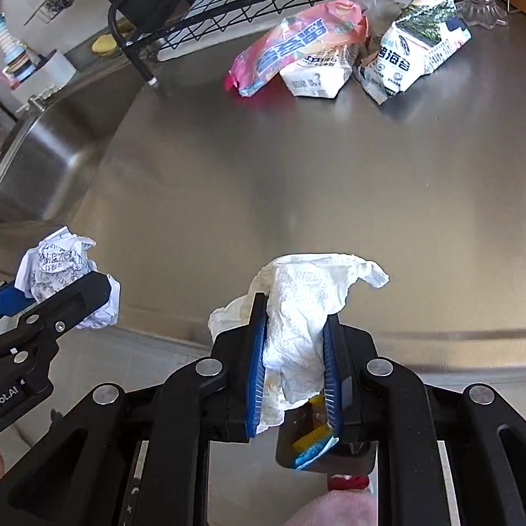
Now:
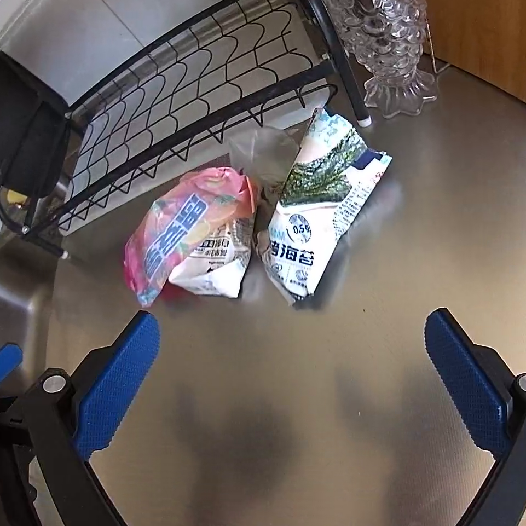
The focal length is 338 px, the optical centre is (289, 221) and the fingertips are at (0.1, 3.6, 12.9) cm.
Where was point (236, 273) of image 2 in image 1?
[339, 79]
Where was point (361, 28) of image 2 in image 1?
out of view
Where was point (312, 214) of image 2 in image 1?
[412, 45]
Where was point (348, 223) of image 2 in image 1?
[432, 67]
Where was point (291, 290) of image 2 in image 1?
[387, 86]
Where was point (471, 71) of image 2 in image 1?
out of view
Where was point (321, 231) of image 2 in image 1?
[415, 60]
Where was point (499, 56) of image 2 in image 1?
out of view
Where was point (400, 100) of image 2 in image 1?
[480, 15]
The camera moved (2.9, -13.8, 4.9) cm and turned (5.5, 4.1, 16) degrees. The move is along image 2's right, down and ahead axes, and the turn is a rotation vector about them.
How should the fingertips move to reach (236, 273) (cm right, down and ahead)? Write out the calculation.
Same point in image 1: (339, 79)
Lens distortion: too large to triangulate
Depth by eye ≈ 23.6 cm
Right of the camera = (x - centre x) * depth / focal length = (236 - 289) * 23.6 / 338 = -3.7 cm
Down from the camera = (y - centre y) * depth / focal length = (273 - 221) * 23.6 / 338 = 3.6 cm
From the fingertips = (right, down, depth) - fingertips = (-3.7, 3.6, 23.6) - (0.1, 3.6, 12.9) = (-3.8, 0.0, 10.7) cm
If I closed now, would that point be between the fingertips? no
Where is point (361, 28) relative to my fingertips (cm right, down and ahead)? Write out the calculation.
Same point in image 1: out of view, so can't triangulate
Depth by eye ≈ 19.1 cm
Right of the camera ≈ 4.7 cm
Down from the camera ≈ -12.6 cm
From the fingertips = (right, down, depth) - fingertips = (4.7, -12.6, 19.1) - (0.1, 3.6, 12.9) = (4.6, -16.2, 6.2) cm
If I closed now, would that point be between the fingertips? no
